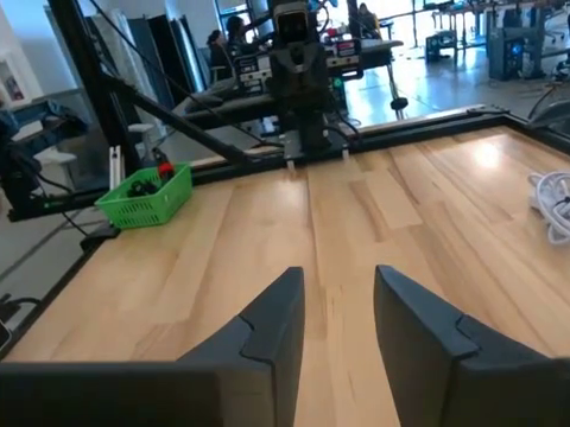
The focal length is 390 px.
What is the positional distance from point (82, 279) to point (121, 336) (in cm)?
17.2

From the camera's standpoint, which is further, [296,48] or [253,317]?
[296,48]

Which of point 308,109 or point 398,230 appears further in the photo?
point 308,109

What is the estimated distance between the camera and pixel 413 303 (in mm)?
79

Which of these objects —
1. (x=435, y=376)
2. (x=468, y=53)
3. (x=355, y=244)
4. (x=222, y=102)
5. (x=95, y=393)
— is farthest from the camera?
(x=468, y=53)

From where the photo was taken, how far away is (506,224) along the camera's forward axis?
42.0cm

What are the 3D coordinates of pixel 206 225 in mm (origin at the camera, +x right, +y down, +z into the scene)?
(-120, 19, 594)

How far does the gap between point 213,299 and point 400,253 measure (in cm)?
21.1

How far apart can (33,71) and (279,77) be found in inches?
147.51

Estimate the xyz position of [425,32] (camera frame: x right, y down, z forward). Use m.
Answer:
(1.853, -2.382, 4.957)

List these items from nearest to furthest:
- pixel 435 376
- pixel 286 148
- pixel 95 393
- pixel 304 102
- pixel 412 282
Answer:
pixel 95 393 → pixel 435 376 → pixel 412 282 → pixel 304 102 → pixel 286 148

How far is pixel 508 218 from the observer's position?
0.431 meters

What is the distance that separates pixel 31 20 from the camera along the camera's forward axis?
3.461 meters

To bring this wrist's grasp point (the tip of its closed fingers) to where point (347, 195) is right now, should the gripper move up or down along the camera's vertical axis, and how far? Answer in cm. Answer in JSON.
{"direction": "up", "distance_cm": 4.7}

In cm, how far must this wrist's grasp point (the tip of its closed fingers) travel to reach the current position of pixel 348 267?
31.5

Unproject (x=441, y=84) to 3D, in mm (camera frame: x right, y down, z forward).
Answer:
(2057, -1696, 4953)

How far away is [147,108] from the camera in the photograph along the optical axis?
0.720m

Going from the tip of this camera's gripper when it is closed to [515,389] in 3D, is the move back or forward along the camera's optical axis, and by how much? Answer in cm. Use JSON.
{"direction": "back", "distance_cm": 6.3}

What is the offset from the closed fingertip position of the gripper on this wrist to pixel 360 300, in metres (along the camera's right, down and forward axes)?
(0.056, 0.064, 0.256)

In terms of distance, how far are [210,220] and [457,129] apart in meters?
0.495

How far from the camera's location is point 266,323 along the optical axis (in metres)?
0.070

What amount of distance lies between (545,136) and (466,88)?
459.1cm

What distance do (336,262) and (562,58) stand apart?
17.242ft

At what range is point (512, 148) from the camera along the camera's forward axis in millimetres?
606

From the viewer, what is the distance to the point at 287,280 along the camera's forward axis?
93mm

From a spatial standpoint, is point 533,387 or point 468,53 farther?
point 468,53

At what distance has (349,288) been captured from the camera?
0.382 meters
